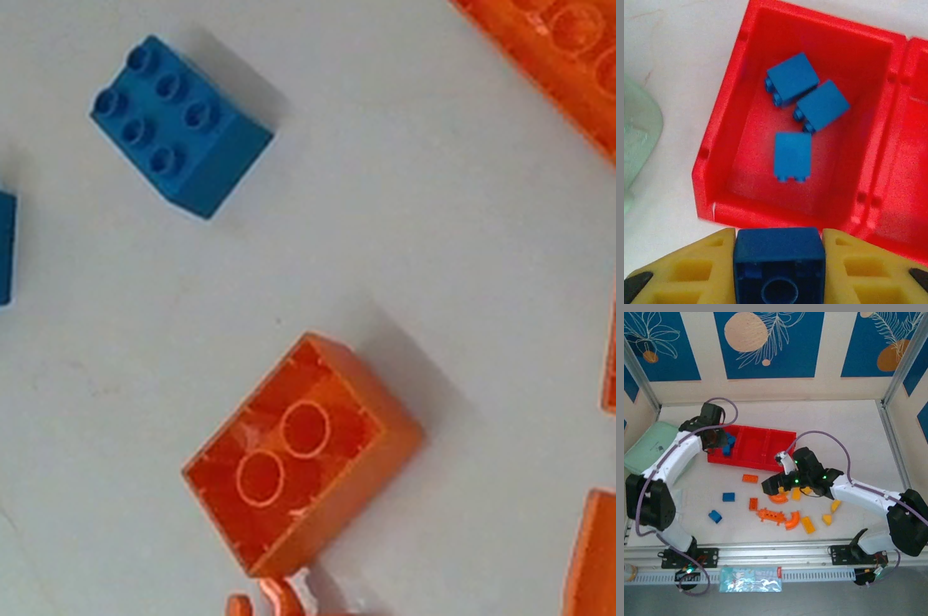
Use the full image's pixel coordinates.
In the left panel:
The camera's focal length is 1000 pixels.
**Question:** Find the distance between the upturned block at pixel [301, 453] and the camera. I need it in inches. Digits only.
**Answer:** 9.1

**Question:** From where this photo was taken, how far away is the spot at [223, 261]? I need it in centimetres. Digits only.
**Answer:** 28.1

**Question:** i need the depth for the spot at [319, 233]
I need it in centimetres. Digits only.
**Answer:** 26.6

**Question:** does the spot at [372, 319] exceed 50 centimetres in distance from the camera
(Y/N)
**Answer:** N.

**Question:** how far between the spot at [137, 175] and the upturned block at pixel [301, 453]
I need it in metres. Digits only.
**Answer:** 0.117

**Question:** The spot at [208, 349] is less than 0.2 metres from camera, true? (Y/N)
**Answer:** N.

